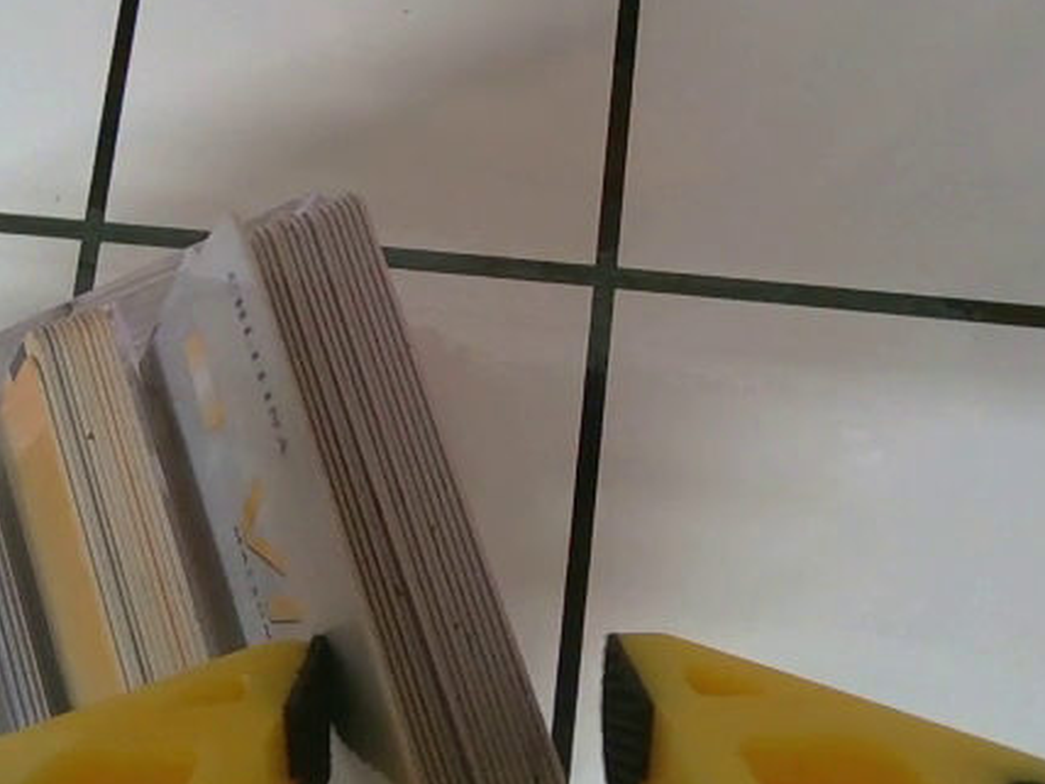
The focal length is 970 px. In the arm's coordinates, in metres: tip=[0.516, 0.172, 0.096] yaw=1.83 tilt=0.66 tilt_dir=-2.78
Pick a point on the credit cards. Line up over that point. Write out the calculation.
Credit cards: at (374, 467)
Spot straight below the gripper: (467, 688)
Gap right in the image ≈ -0.006 m
Gap up in the image ≈ 0.020 m
Image right, in the arm's axes = (cos(yaw), sin(yaw)) = (cos(1.83), sin(1.83)) = (-0.256, 0.967)
Image up, in the arm's axes = (-sin(yaw), cos(yaw)) = (-0.967, -0.256)
Move = gap right × image right + gap up × image up = -0.006 × (-0.256, 0.967) + 0.020 × (-0.967, -0.256) = (-0.018, -0.011) m
New position = tip + move = (0.516, 0.172) + (-0.018, -0.011) = (0.498, 0.161) m
Length of the move = √((-0.018)² + (-0.011)²) = 0.021 m
Lined up before the move (within 0.02 m)? 0.021 ≥ 0.02, so no
